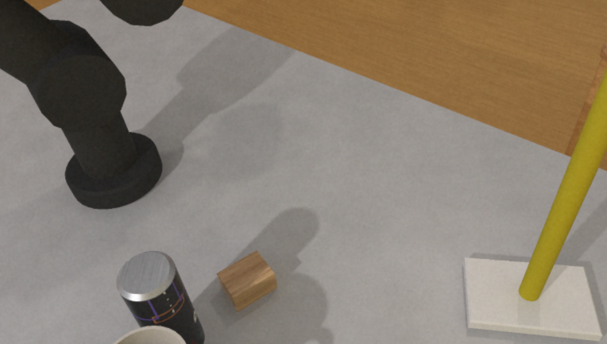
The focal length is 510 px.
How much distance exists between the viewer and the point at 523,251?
60.0 cm

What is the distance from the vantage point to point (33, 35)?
0.536 m

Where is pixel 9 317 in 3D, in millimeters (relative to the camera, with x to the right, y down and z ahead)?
(-341, 168, 589)

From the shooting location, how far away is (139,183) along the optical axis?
2.264 feet

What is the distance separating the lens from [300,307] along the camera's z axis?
57.0cm

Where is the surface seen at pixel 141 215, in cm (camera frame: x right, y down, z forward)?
(-21.8, 5.9, 68.6)

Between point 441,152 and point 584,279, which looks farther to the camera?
point 441,152

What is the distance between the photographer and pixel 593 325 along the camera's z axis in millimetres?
515

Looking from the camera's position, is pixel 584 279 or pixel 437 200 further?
pixel 437 200

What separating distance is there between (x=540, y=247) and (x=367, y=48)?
5.592 ft

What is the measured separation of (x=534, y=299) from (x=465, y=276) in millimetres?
71

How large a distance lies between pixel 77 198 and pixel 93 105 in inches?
6.49

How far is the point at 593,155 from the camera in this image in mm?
391

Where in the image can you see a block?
[247, 280]

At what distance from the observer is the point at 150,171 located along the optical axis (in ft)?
2.302

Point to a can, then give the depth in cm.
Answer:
(160, 297), 44.6 cm

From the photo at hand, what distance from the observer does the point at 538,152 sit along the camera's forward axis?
0.711m

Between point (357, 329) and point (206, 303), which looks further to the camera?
point (206, 303)

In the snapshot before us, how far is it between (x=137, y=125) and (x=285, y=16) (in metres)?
1.642
